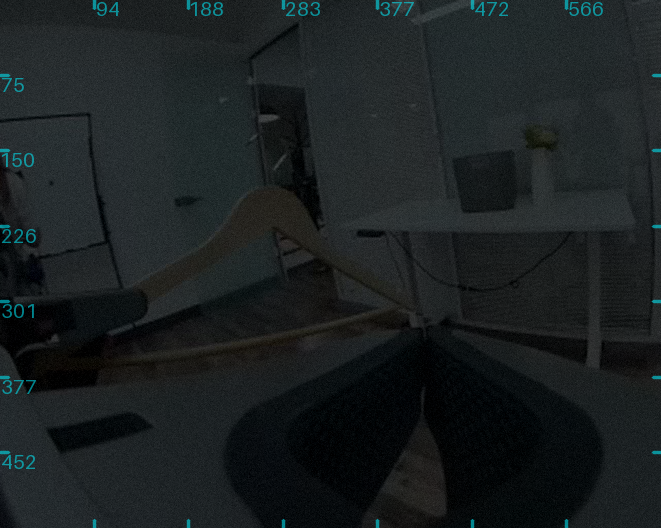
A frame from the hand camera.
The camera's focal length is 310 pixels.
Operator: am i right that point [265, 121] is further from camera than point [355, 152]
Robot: Yes.
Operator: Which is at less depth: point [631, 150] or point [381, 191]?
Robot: Point [631, 150].
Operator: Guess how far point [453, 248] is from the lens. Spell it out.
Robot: Six feet.
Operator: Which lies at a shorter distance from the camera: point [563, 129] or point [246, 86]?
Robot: Point [563, 129].
